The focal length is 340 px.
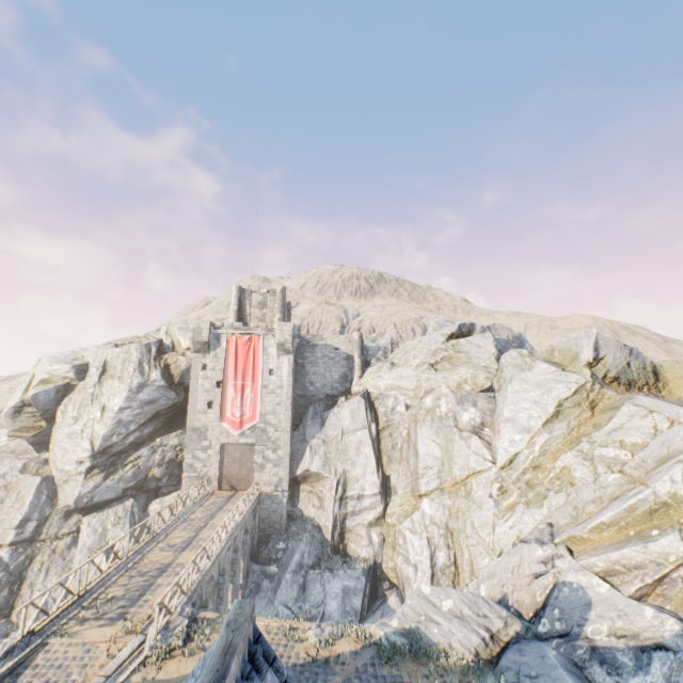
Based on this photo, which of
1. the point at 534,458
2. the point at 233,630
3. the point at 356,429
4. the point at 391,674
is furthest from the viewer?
the point at 356,429

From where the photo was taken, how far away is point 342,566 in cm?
2394

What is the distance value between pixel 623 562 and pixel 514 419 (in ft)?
31.8

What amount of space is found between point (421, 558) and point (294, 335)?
1976cm

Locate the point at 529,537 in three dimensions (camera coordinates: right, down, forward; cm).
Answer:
(860, 894, 1559)

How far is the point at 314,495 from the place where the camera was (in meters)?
29.1

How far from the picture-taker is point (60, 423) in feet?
102

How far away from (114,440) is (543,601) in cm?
3131

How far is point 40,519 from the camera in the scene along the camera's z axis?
27.4 metres

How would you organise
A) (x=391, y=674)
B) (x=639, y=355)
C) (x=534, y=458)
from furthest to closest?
(x=639, y=355) > (x=534, y=458) > (x=391, y=674)

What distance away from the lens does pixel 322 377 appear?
34094mm

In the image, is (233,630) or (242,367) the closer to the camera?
(233,630)

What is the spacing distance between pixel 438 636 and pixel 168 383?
28505mm

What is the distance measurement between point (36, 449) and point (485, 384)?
133ft

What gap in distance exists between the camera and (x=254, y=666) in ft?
8.13

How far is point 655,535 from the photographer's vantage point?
1155cm

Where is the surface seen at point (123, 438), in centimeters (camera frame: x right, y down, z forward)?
(-1868, 827, 2923)

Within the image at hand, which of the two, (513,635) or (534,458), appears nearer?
(513,635)

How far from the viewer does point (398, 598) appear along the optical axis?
21266 mm

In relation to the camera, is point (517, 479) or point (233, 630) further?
point (517, 479)

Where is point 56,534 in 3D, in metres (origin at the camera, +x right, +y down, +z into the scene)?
(-22.66, 15.29, 27.11)

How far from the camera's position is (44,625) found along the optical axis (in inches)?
468

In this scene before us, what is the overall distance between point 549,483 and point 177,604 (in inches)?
708
